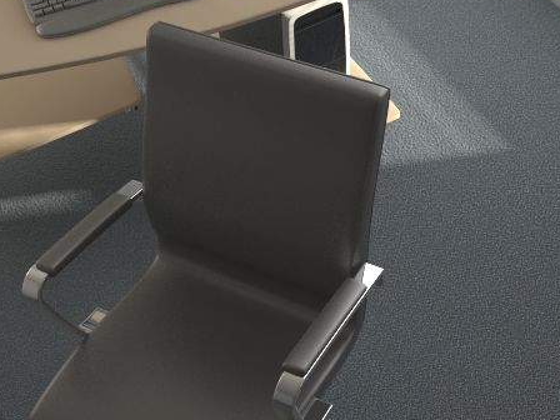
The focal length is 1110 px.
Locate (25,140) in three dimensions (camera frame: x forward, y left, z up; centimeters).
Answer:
(304, 71, 19)

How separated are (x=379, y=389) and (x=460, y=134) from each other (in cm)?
92

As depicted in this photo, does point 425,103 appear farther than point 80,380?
Yes

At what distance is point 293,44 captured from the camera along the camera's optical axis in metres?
2.96

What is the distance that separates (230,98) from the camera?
2.09 m

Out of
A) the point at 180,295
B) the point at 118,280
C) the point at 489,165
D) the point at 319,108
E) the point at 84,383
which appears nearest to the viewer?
the point at 319,108

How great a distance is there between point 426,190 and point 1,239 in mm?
1234

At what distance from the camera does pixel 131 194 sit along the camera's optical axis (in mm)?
2295

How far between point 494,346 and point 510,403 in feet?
0.55

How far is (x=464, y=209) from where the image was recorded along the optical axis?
3.15m

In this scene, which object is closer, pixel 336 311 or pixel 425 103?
pixel 336 311

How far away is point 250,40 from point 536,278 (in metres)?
1.03

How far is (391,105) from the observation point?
10.7ft

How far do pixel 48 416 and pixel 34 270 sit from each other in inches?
11.8

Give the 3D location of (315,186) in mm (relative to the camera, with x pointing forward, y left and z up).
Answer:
(2083, -65, 43)

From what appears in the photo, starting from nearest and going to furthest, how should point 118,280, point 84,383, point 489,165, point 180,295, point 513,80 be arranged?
point 84,383 < point 180,295 < point 118,280 < point 489,165 < point 513,80

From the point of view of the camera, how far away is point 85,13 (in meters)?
2.64

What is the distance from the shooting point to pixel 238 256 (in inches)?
90.4

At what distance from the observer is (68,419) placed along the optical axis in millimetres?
2138

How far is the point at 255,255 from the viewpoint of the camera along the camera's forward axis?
2.25 m

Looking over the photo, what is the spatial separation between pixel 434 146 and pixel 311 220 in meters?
1.28

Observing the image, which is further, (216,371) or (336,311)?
(216,371)

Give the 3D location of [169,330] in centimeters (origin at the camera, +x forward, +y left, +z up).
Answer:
(229, 23, -25)
